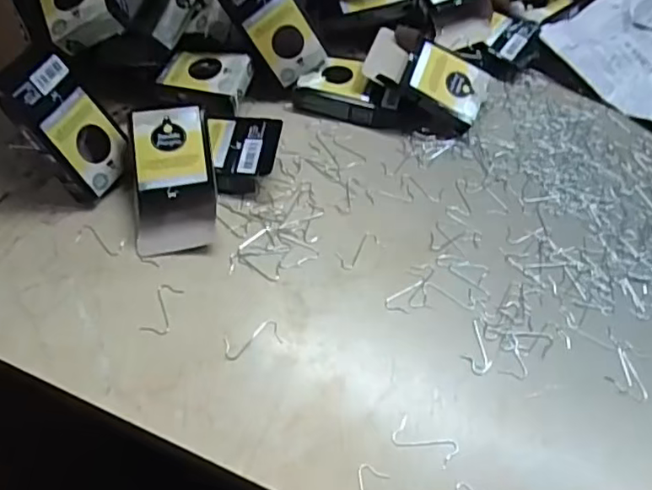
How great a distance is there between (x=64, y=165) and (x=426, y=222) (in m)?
0.249

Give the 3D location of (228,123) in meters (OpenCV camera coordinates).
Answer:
(-0.073, -0.090, 0.440)

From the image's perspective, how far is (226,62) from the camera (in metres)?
0.467

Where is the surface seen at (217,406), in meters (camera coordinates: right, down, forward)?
(-0.061, 0.091, 0.332)

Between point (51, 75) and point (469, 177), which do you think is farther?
point (469, 177)

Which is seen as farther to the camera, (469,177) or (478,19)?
(478,19)

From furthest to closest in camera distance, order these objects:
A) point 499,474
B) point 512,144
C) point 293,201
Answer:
point 512,144 > point 293,201 > point 499,474

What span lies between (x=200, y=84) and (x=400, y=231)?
0.629 ft

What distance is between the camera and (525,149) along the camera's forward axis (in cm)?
46.8

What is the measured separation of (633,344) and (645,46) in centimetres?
31.1

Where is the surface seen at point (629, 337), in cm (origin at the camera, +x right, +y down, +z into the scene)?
(19.5, 5.9, 36.2)

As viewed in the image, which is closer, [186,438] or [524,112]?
[186,438]

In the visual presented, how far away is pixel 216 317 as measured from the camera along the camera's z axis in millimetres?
366

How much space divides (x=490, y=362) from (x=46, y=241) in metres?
0.300

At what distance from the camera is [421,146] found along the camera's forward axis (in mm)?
467

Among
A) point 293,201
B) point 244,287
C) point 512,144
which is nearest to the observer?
point 244,287

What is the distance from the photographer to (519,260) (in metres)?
0.398

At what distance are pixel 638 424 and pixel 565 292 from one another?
0.093m

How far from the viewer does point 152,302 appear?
1.221 ft

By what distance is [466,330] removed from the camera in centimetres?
36.6

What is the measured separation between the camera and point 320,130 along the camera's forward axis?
1.553 feet

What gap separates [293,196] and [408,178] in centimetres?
9.0

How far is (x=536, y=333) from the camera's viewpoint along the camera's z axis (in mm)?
364
